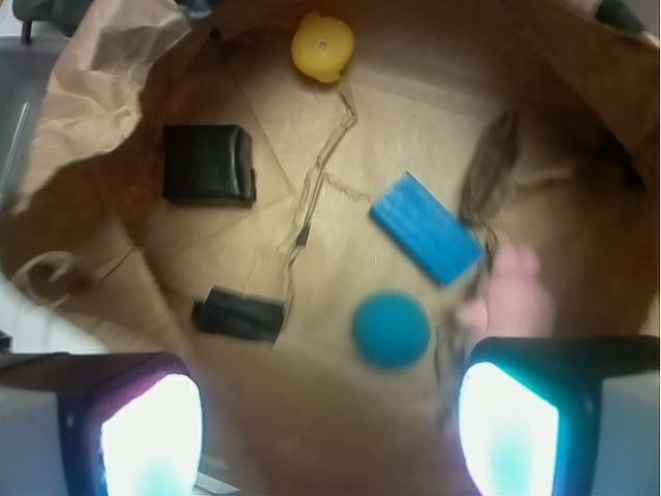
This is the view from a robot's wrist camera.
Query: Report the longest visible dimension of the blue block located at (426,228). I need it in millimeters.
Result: About 62 mm
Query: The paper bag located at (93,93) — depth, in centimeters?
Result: About 11.1 cm
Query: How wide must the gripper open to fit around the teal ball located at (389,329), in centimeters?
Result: About 4.3 cm
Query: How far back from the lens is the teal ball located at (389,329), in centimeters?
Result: About 18.5 cm
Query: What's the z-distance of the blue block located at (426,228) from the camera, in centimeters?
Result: About 18.8 cm
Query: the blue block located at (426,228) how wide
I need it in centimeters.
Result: About 3.2 cm
